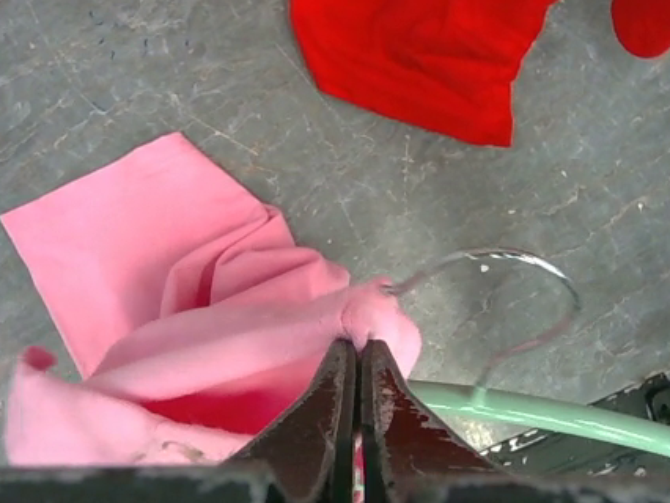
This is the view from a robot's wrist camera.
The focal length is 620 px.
Report the depth value at pixel <614, 35>.
a: 0.54 m b: 0.18 m c: 0.26 m d: 0.38 m

a

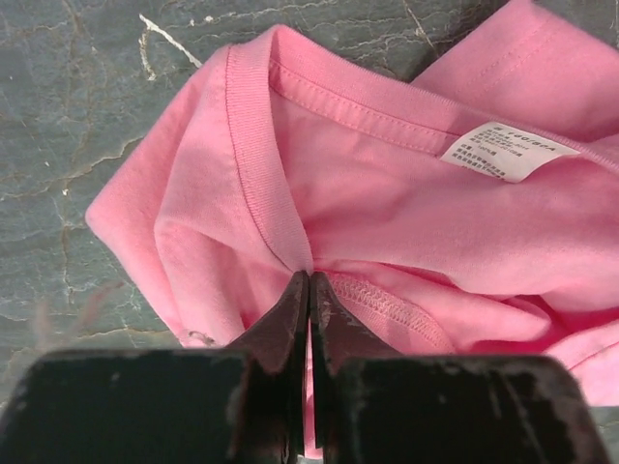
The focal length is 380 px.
Report the depth value at pixel <183, 139>.
a: 0.15 m b: 0.07 m

a

